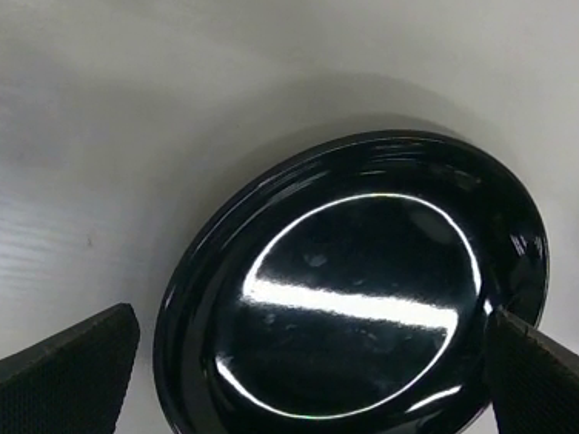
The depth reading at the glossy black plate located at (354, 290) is 21.7 centimeters.
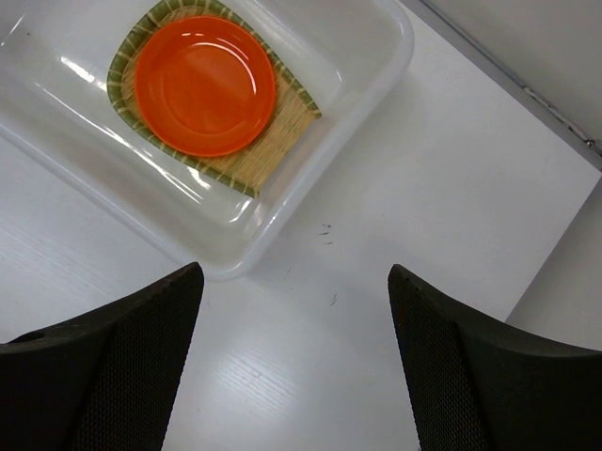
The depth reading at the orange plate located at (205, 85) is 40.9 centimeters.
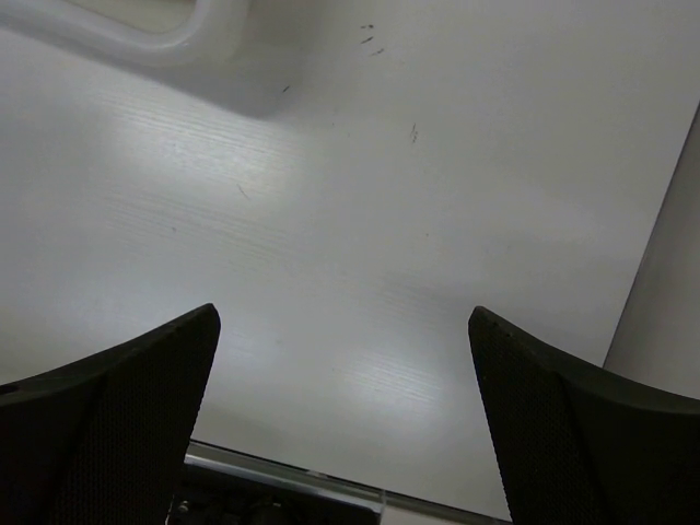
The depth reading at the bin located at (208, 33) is 25.0 centimeters.
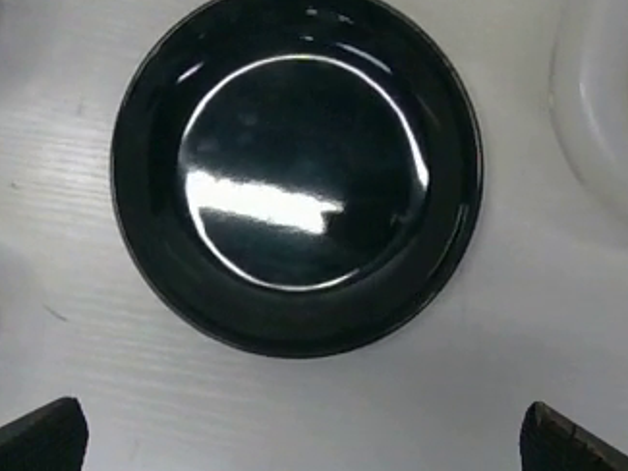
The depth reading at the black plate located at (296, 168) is 32.2 centimeters.
